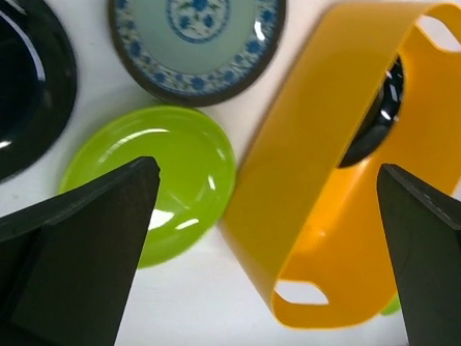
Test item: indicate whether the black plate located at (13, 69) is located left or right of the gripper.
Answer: left
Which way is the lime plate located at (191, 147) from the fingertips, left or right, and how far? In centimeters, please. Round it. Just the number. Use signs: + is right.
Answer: -7
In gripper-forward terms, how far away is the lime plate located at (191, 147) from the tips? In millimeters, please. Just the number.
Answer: 126
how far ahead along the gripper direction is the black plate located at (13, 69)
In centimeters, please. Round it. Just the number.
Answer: 10
